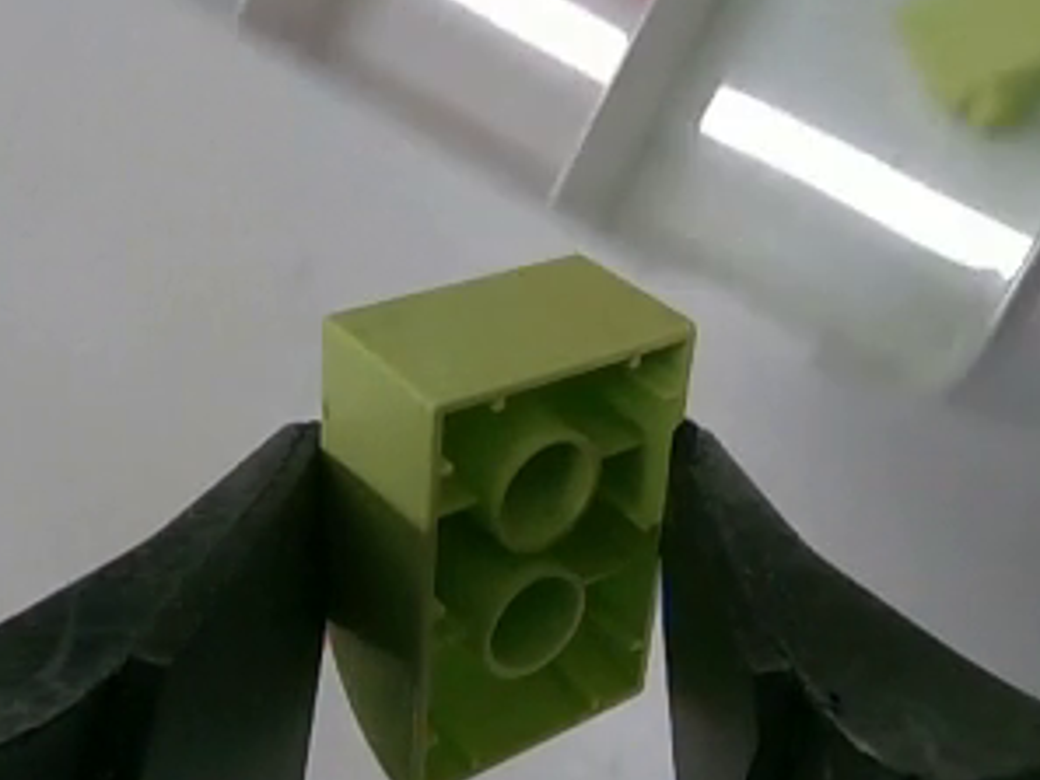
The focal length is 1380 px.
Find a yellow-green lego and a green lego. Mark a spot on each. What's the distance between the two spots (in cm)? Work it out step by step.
Yellow-green lego: at (1020, 33), depth ≈ 22.3 cm
Green lego: at (498, 407), depth ≈ 13.0 cm
Gap across the image ≈ 9.7 cm
Depth gap = 22.3 - 13.0 = 9.3 cm
Straight-line distance = √(gap across the image² + depth gap²) = √(9.7² + 9.3²) = 13.4 cm
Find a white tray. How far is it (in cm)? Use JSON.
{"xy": [733, 117], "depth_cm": 27.4}
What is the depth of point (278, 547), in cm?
11.5
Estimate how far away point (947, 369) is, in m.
0.26
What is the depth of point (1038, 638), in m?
0.26
